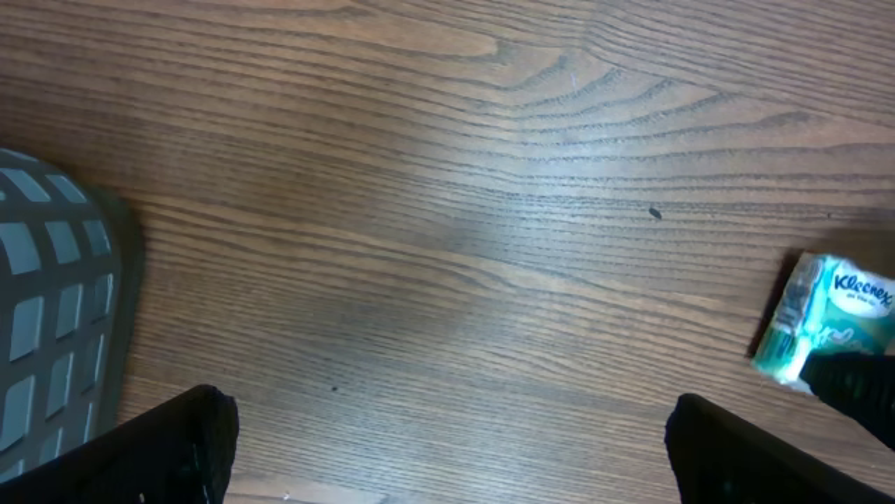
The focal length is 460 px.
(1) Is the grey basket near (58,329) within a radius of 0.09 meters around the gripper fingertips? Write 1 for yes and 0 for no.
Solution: 0
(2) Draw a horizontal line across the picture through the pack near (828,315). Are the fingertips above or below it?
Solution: Below
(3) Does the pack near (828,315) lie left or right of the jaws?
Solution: Right
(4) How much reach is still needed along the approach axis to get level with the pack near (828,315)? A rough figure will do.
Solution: About 6 inches
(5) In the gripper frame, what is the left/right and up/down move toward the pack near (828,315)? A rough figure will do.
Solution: 8 inches to the right, then 3 inches down
